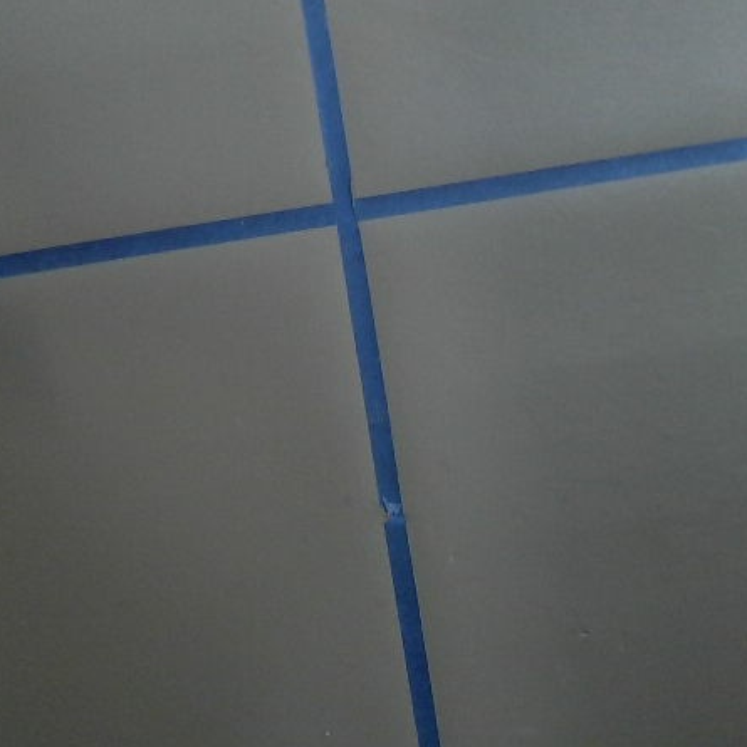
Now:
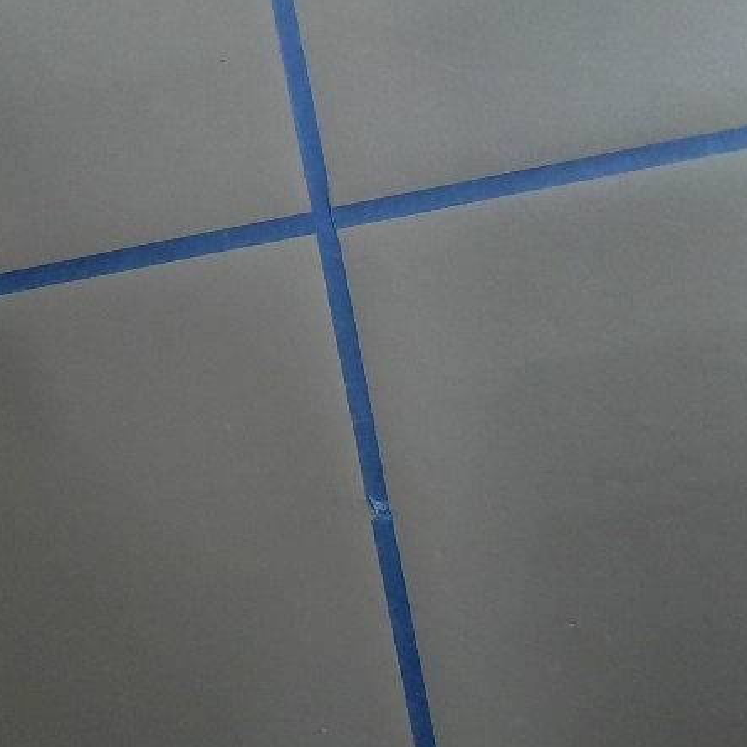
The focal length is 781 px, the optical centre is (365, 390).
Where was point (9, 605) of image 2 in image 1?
[6, 598]
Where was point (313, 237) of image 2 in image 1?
[333, 229]
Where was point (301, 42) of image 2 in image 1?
[327, 24]
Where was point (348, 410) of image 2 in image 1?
[363, 409]
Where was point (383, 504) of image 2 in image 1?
[397, 506]
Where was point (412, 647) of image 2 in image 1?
[420, 653]
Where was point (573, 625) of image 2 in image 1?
[585, 635]
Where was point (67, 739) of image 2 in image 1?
[64, 737]
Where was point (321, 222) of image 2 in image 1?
[342, 213]
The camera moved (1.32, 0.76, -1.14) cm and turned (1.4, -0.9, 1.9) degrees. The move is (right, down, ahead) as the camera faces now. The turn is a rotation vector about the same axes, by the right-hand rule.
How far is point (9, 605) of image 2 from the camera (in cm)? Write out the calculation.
In image 1: (6, 598)
Lens distortion: small
Corrected for the turn = (6, 598) rotated by (-1.4, 0.9, -1.9) degrees = (26, 629)
Disparity in y = 629 - 605 = 24 px
Pixels from centre = 629 - 390 = 239 px
Depth = (focal length * move down - pixels from centre * move ahead) / disparity = (781 * 0.76 - 239 * (-1.14)) / 24 = (593.56 - (-272.46)) / 24 = 866.02 / 24 = 36.1 cm
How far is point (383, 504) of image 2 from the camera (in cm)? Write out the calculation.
In image 1: (397, 506)
Lens distortion: small
Corrected for the turn = (397, 506) rotated by (-1.4, 0.9, -1.9) degrees = (414, 524)
Disparity in x = 414 - 383 = 31 px
Pixels from centre = 414 - 365 = 49 px
Depth = (focal length * move right - pixels from centre * move ahead) / disparity = (781 * 1.32 - 49 * (-1.14)) / 31 = (1030.92 - (-55.86)) / 31 = 1086.78 / 31 = 35.1 cm
